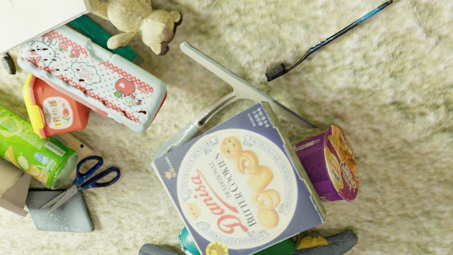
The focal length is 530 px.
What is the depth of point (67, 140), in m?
0.871
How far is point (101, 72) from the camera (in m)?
0.670
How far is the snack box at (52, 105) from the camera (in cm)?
79.3
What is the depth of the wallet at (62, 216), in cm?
98.0
